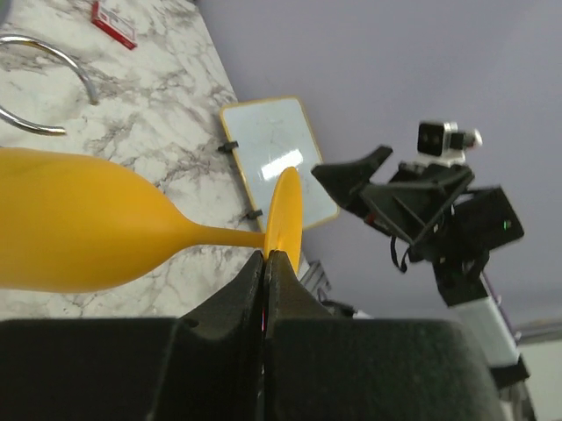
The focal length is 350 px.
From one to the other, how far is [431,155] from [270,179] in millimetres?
367

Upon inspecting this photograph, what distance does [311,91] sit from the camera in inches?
32.56

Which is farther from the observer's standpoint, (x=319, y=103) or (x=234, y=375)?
(x=319, y=103)

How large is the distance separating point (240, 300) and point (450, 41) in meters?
0.796

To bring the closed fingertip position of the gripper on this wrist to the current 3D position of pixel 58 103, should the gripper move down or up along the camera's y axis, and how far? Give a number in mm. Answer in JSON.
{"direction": "up", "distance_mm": 154}

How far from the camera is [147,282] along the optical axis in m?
0.445

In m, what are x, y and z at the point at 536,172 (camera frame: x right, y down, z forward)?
(0.521, -0.088, 0.701)

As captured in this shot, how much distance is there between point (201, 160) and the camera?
0.636m

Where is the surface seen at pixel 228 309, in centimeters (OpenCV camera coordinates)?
(-1.3, 2.3, 8.3)

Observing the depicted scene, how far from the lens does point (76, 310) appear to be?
0.357 meters

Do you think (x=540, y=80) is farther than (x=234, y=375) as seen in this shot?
Yes

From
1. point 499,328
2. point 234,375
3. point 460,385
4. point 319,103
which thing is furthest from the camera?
point 319,103

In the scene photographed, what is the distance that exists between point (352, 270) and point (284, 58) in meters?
0.565

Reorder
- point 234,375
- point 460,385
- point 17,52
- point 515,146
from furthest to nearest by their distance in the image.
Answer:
point 515,146, point 17,52, point 234,375, point 460,385

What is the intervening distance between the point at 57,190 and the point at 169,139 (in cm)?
44.2

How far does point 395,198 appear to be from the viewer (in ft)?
1.089

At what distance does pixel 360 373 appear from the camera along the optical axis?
0.099 ft

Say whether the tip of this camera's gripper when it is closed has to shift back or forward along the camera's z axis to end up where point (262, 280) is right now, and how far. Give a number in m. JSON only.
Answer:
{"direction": "back", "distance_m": 0.038}

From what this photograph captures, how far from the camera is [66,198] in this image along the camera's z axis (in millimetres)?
159

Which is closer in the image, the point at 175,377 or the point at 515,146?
the point at 175,377

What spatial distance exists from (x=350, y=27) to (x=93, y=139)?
23.56 inches

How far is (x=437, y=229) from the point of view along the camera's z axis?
41.0cm

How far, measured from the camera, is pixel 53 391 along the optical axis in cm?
2.9

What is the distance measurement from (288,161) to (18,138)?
19.43 inches

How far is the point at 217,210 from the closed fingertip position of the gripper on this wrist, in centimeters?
49.2

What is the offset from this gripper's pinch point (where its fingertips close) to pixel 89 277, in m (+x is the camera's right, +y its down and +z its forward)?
(-0.087, 0.012, 0.016)

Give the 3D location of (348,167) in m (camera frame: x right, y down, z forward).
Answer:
(0.078, -0.058, 0.421)
